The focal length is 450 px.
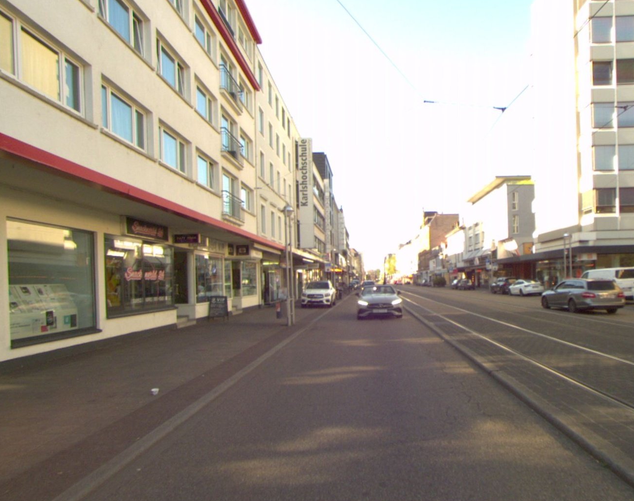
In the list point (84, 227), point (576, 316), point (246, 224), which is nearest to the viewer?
point (84, 227)

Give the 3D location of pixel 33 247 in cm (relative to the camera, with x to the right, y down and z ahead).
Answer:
(-660, -1, 1166)

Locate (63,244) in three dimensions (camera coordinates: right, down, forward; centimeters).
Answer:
(-591, -9, 1158)

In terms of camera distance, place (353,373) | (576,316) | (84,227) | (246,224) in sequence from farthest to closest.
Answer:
(246,224)
(576,316)
(84,227)
(353,373)

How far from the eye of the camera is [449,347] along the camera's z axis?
1001 cm

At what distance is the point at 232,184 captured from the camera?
2351 cm

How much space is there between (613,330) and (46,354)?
13.8 m

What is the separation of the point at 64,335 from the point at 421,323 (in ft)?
34.7

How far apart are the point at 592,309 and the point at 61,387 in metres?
16.7

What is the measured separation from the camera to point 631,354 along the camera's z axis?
7783 mm

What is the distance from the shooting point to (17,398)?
714 cm

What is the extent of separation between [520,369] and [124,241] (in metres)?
10.4

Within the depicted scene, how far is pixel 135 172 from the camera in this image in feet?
44.2

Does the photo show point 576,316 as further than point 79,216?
Yes

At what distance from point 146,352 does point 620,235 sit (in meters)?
33.1

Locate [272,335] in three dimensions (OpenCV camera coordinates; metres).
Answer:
(-1.30, 2.69, 14.17)

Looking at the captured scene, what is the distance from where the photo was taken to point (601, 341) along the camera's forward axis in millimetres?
9458

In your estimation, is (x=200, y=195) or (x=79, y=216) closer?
(x=79, y=216)

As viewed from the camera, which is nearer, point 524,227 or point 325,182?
point 524,227

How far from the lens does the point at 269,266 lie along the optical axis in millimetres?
33240

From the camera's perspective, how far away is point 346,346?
1139 centimetres

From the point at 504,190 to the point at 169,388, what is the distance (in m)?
52.6

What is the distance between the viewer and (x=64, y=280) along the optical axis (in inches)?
452
